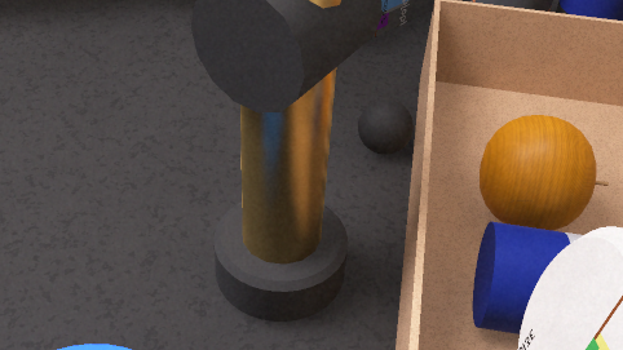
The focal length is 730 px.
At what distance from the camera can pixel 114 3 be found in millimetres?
675

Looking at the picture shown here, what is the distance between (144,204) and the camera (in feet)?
1.588

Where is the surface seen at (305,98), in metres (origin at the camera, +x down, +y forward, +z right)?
(-0.035, 0.333, -0.003)

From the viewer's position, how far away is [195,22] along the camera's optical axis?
12.45 inches

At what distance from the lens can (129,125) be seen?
1.785ft

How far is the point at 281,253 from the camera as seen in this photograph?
401 mm

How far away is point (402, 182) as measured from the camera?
514 millimetres

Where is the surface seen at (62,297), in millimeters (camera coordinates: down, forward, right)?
(72, 424, -145)

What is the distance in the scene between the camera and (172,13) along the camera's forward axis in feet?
2.187

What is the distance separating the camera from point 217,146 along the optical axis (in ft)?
1.745

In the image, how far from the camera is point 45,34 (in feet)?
2.067

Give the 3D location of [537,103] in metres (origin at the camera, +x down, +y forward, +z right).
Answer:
(-0.057, 0.587, 0.180)
